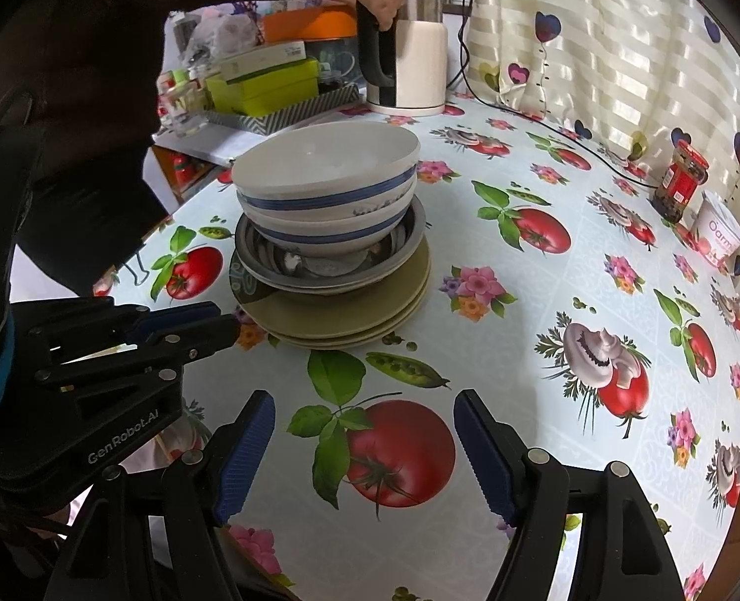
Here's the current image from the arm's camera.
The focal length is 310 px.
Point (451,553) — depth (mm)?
It's about 126 mm away.

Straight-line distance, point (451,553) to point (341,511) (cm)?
I get 7.1 cm.

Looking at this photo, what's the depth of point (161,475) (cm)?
It's 6.2 cm away.

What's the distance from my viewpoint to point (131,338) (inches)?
Around 4.5 in.

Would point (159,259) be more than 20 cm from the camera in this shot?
Yes

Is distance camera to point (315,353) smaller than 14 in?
Yes

